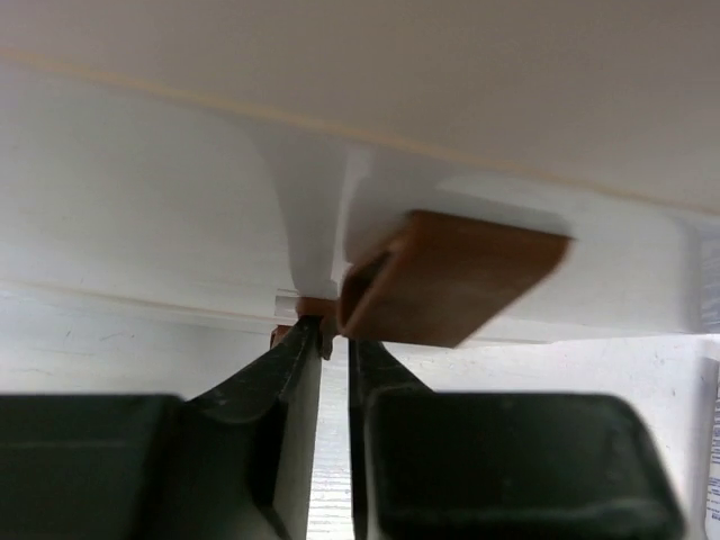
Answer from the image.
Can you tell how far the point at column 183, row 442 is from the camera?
about 4.1 centimeters
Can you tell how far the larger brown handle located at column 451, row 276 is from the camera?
about 6.9 centimeters
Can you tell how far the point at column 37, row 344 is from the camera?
about 22.1 centimeters
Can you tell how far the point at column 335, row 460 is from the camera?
about 24.7 centimeters
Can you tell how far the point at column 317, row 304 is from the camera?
about 13.4 centimeters
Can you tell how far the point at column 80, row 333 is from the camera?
about 22.6 centimeters
